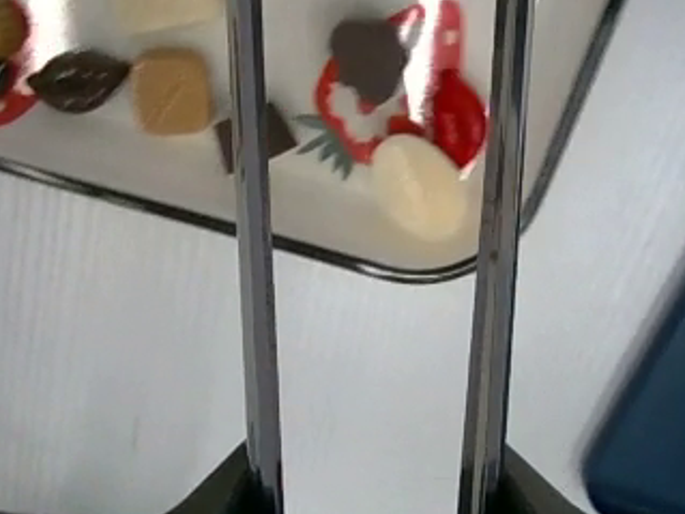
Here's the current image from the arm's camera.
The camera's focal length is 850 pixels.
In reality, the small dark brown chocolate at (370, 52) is 22 millimeters wide.
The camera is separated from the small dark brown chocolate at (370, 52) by 262 millimeters.
